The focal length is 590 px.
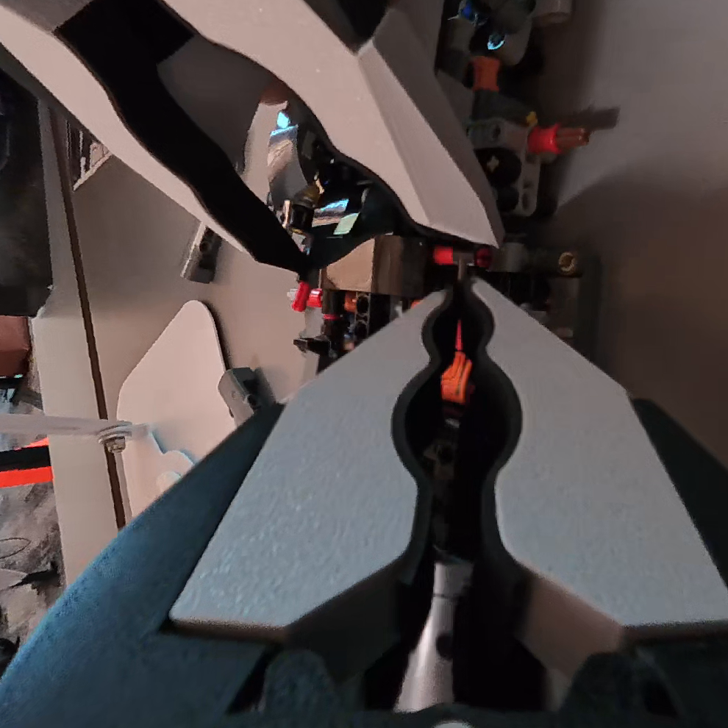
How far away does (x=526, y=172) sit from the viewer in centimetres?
15.6

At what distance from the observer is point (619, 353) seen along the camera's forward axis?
0.493 ft

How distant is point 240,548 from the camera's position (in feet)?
0.248

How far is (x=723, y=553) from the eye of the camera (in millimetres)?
65

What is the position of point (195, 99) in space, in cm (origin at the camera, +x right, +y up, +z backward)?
(-4.4, 7.2, -16.9)

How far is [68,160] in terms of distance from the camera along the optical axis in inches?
21.77

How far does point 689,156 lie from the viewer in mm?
134

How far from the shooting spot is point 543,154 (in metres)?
0.157

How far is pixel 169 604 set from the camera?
71 millimetres

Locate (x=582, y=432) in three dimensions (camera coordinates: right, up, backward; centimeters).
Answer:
(3.3, -1.0, -8.5)

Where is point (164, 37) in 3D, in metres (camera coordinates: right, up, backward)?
(-0.049, 0.083, -0.159)

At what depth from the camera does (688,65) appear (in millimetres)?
133
